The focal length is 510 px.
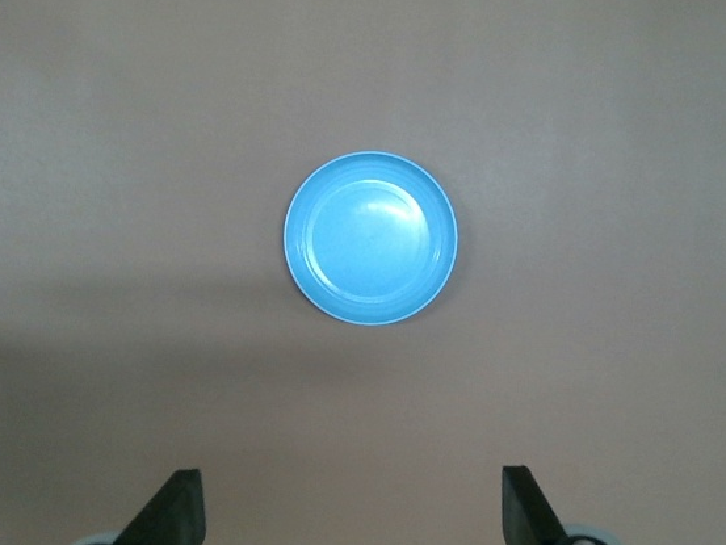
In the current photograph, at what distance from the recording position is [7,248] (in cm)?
62.8

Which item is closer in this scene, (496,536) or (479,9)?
(479,9)

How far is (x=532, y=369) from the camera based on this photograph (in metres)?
0.606

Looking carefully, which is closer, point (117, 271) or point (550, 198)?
point (550, 198)

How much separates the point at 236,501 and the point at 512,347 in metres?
0.399

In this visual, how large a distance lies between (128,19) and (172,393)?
0.440 m

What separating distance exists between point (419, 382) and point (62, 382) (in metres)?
0.444

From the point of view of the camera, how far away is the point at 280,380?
626 millimetres

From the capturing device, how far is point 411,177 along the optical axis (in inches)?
22.99

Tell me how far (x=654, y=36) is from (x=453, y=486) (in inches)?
22.91

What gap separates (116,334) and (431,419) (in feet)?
1.315

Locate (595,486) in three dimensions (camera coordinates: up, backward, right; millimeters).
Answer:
(-271, -616, 294)

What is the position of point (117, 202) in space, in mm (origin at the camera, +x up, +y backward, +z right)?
(82, -615, -290)

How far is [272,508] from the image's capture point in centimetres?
64.3

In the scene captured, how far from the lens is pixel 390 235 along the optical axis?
23.46 inches

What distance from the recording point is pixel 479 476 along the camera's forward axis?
24.53 inches

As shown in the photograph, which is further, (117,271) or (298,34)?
(117,271)

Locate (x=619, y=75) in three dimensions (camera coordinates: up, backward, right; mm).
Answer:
(224, -568, 291)

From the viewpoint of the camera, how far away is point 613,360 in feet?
1.966

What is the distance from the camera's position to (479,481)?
2.047 ft

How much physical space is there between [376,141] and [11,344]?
512 mm
